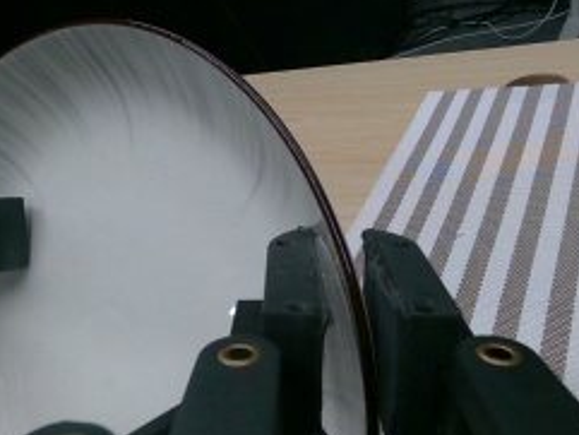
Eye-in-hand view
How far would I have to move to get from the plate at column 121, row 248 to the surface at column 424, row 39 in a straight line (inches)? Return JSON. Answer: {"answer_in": 83.3}
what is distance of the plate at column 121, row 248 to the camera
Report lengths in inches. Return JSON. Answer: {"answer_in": 6.3}
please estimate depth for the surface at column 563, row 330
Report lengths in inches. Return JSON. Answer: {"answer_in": 9.6}
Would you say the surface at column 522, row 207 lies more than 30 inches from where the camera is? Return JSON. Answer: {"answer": false}
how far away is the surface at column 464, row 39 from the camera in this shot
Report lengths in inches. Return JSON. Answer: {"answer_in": 76.9}
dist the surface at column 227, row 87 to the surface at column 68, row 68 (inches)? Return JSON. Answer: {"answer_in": 2.5}
